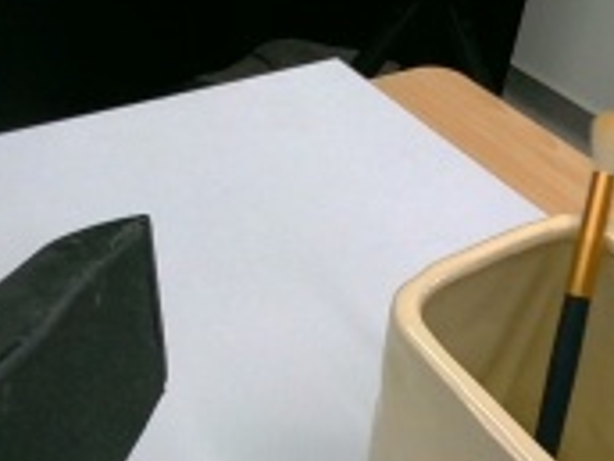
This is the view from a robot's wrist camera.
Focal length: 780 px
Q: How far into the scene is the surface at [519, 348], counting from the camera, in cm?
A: 24.2 centimetres
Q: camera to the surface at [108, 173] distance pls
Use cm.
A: 41.3 centimetres
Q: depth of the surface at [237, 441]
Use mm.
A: 287 millimetres
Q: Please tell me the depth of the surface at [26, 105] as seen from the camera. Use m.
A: 1.123 metres
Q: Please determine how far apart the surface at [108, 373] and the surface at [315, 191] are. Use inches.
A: 13.4 inches
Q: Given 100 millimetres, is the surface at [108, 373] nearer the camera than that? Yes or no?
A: yes
